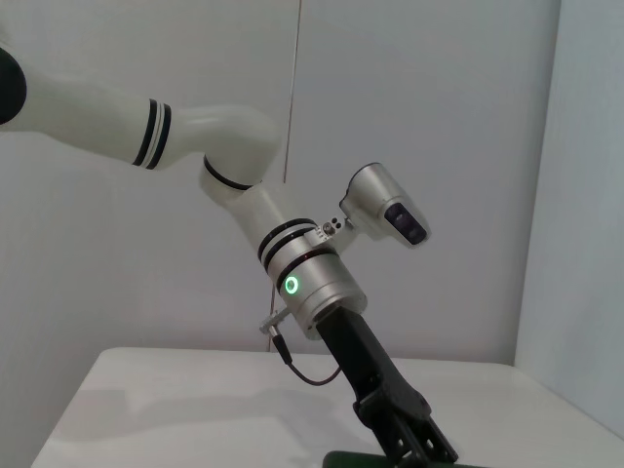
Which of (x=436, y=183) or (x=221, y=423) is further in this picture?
(x=436, y=183)

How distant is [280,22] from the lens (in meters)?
0.75

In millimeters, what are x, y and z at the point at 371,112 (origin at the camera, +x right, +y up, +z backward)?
(71, 163, -782)

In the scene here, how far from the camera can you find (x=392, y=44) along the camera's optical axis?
774 mm

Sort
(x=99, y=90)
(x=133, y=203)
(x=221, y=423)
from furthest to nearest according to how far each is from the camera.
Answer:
(x=133, y=203) > (x=221, y=423) > (x=99, y=90)

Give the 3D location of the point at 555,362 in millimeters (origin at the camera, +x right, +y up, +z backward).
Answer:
(310, -166, -779)

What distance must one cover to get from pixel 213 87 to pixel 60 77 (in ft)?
1.14

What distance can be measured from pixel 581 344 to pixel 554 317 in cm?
6.2

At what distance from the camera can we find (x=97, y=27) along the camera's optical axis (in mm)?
716

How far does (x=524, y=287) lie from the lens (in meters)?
0.86

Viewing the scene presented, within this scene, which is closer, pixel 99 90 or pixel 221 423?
pixel 99 90

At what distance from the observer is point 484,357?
87.3cm

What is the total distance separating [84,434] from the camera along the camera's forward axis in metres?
0.55

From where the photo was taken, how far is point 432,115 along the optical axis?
0.80 m

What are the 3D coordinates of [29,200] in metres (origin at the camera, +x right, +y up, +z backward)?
(-0.359, 0.044, -0.742)

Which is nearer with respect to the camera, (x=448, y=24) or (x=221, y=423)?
(x=221, y=423)

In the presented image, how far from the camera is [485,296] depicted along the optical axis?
33.77 inches

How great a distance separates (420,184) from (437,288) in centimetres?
15.1

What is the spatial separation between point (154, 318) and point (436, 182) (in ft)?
1.39

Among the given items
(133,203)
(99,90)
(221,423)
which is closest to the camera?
(99,90)

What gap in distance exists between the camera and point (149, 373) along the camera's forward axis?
2.280 ft

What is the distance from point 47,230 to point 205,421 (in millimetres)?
335

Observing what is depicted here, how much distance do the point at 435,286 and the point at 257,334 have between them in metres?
0.26
